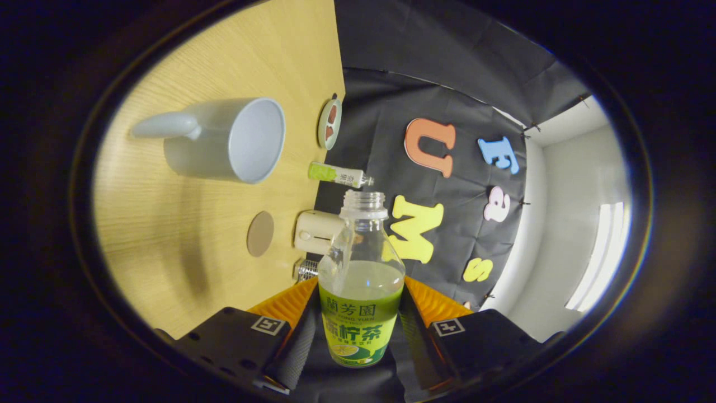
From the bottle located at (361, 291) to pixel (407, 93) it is 95.3 centimeters.
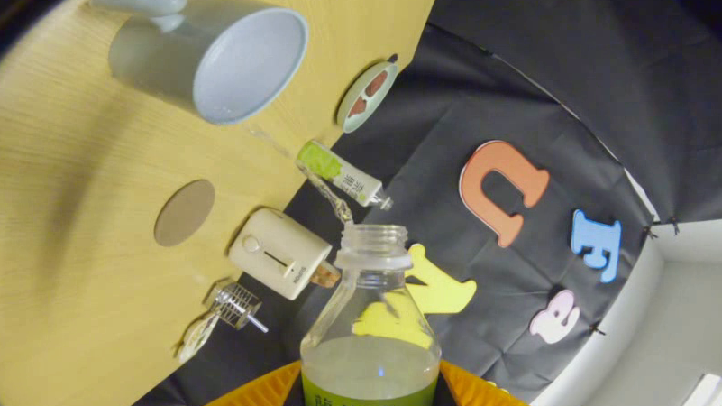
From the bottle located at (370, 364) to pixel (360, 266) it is 4.3 centimeters.
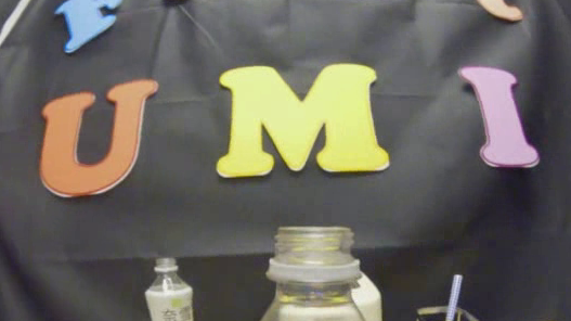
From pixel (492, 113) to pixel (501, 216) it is 27.6 centimeters.
